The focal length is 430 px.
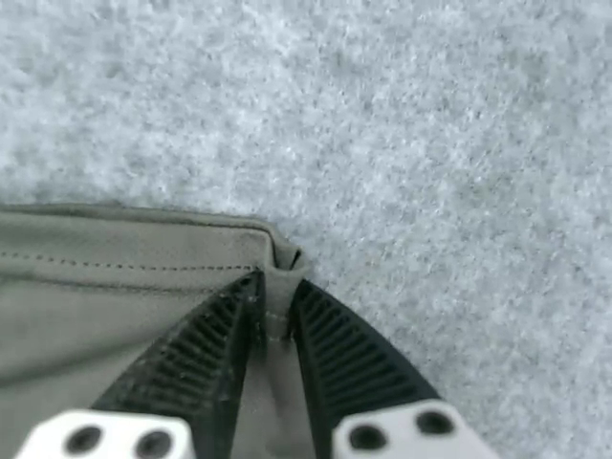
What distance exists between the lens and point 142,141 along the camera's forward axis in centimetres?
11.3

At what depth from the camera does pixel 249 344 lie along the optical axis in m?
0.116

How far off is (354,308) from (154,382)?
0.064 meters

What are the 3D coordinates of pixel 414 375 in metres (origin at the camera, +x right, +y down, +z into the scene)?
(0.023, 0.031, 0.089)

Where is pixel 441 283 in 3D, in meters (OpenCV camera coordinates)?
(0.044, 0.019, 0.137)

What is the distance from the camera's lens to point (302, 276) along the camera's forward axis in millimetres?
122

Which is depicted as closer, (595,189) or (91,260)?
(91,260)

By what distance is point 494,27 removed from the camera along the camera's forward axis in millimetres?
127

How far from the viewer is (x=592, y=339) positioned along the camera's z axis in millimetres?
150

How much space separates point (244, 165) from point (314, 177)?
0.020 meters

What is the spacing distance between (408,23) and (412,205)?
51mm

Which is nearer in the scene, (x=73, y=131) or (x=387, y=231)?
(x=73, y=131)

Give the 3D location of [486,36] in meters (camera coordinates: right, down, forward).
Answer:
(0.054, -0.054, 0.127)

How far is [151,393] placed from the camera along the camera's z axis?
8.4 cm

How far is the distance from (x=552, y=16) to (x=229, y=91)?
9.9 centimetres

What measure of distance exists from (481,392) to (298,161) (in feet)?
0.320

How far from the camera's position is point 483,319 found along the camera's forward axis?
0.141 metres

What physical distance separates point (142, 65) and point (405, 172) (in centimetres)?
7.8

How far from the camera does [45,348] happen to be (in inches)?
4.40

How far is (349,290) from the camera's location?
5.13 inches

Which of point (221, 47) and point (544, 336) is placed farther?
point (544, 336)
